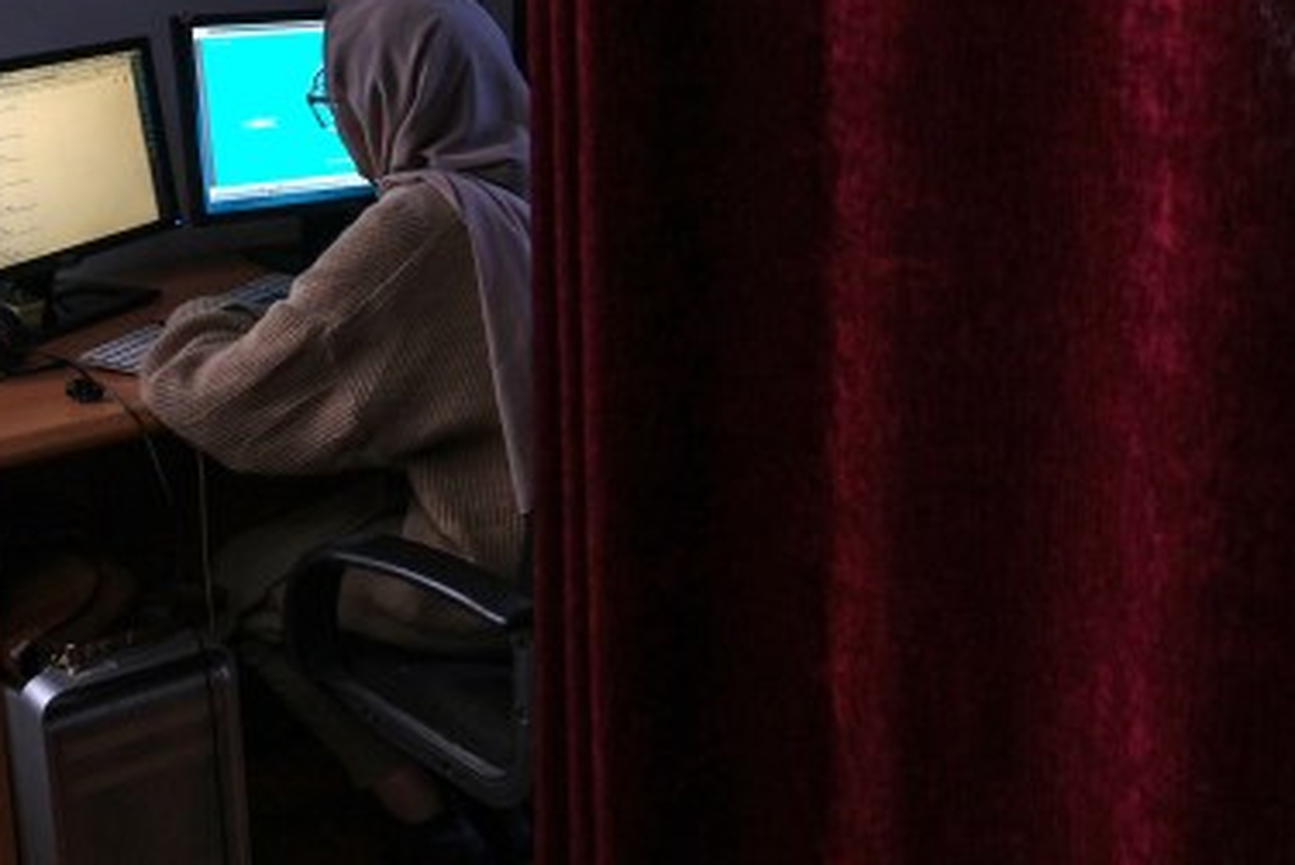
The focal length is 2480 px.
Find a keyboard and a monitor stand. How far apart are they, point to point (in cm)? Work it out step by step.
Keyboard: at (149, 332), depth ≈ 300.9 cm
Monitor stand: at (70, 301), depth ≈ 314.4 cm
Offset in the image plane ≈ 14.8 cm
Depth offset = 314.4 - 300.9 = 13.5 cm
Total distance = √(offset in the image plane² + depth offset²) = √(14.8² + 13.5²) = 20.0 cm
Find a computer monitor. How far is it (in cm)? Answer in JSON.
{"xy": [32, 177], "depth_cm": 300.3}
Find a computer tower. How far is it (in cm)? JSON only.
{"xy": [136, 852], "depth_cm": 275.0}
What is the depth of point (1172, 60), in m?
1.537
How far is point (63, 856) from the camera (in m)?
2.693
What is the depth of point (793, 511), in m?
1.735
